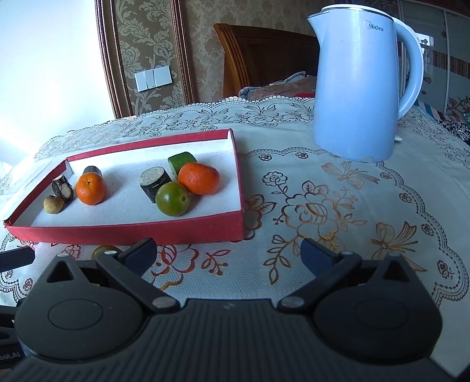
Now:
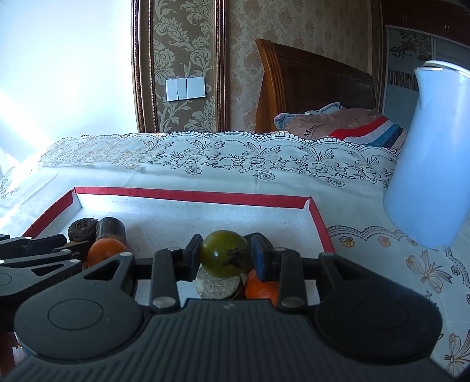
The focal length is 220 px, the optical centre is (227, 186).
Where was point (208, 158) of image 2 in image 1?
[167, 125]
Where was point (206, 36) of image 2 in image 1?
[166, 29]
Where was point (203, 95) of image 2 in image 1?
[170, 81]
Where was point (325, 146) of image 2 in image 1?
[270, 102]
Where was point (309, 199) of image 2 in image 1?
[229, 130]
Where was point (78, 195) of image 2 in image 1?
[70, 163]
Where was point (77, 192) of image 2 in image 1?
[69, 160]
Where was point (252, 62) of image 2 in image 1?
[212, 45]
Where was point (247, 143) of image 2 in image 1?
[201, 110]
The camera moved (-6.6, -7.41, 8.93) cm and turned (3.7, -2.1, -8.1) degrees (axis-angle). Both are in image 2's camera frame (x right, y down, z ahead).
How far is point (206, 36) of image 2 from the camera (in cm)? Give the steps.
Same point in image 1: (166, 29)
Lens distortion: too large to triangulate
Depth: about 76.9 cm
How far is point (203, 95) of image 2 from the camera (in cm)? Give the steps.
Same point in image 1: (170, 81)
Lens distortion: too large to triangulate
Depth: about 88.0 cm
